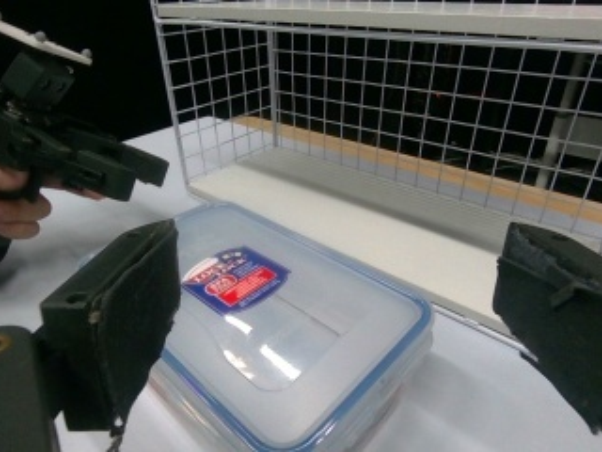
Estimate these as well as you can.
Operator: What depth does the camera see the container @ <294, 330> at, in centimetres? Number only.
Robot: 20.1
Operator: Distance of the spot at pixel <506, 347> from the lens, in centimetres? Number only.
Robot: 27.8
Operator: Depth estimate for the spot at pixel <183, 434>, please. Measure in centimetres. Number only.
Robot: 22.7
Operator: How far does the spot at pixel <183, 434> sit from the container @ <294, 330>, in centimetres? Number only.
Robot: 9.4
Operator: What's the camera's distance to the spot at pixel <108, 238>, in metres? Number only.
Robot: 0.403
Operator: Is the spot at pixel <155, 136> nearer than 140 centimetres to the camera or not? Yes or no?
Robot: yes
